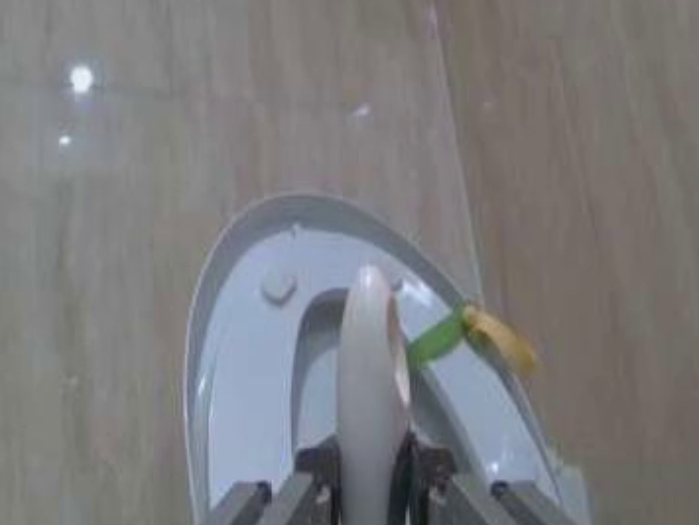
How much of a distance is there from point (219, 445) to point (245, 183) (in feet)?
1.597

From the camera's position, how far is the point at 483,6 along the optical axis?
3.807ft

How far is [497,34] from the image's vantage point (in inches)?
44.77

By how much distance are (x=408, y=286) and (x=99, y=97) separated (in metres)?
0.489

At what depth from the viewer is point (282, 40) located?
1.064 metres

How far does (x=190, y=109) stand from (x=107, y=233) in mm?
191

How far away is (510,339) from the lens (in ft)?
2.305

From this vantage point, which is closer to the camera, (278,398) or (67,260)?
(278,398)

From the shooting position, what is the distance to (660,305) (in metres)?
0.889

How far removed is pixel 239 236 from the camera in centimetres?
66.1

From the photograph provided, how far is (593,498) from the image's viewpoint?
100.1 cm

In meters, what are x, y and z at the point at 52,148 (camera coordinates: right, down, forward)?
(-0.398, -0.115, 0.848)

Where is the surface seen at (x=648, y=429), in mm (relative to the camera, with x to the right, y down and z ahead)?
(427, 179, 911)

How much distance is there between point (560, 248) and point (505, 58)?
0.276m

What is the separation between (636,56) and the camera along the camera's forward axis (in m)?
0.914

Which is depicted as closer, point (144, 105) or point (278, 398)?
point (278, 398)

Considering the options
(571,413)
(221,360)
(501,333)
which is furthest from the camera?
(571,413)

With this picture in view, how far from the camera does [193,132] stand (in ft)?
3.129

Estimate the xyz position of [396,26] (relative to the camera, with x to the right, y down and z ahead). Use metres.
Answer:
(0.086, -0.336, 1.207)

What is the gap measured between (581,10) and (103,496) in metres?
0.865

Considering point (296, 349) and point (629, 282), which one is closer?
point (296, 349)

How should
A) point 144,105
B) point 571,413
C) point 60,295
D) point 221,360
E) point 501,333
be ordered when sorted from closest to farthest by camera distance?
point 221,360 → point 501,333 → point 60,295 → point 144,105 → point 571,413

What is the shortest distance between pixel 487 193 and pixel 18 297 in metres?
0.771
